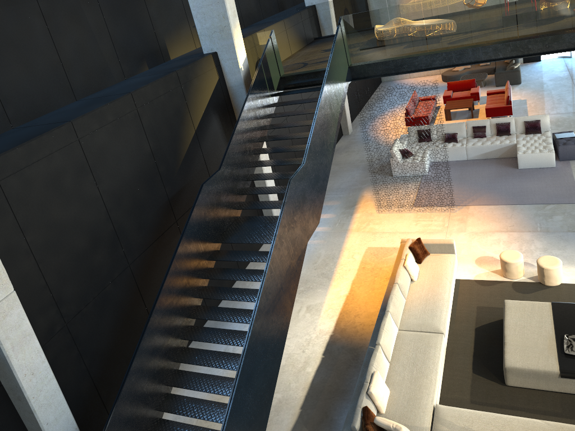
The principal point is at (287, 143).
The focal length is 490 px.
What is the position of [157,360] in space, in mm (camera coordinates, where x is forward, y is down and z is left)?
(7369, 3239, 1944)

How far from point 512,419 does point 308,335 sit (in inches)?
145

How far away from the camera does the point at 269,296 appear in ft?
23.1

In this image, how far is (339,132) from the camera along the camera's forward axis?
18.1 meters

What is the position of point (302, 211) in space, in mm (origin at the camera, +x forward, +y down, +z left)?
(8316, 1144, -261)

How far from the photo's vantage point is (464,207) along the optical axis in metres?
11.7

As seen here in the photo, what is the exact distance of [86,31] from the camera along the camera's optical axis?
9.43 metres

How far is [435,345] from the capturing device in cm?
753

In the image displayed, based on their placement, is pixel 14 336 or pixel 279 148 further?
pixel 279 148

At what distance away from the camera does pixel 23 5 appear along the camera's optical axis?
27.1 feet

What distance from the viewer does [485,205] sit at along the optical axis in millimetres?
11580

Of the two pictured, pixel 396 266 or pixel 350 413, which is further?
pixel 396 266

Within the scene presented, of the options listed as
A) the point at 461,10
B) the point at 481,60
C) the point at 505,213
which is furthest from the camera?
the point at 461,10

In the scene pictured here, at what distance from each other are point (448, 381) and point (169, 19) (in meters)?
9.43

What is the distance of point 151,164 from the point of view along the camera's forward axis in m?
8.86

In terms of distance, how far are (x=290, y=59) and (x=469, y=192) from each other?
19.8ft

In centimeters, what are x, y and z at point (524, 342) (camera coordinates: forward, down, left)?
(718, 289, -346)

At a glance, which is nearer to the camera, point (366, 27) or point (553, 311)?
point (553, 311)

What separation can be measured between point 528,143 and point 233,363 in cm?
978

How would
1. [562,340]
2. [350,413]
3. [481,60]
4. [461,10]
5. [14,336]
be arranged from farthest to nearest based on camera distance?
[461,10]
[481,60]
[562,340]
[350,413]
[14,336]

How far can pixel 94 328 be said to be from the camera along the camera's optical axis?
7444 millimetres

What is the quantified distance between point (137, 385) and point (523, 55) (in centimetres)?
900

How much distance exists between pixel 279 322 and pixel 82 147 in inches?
157
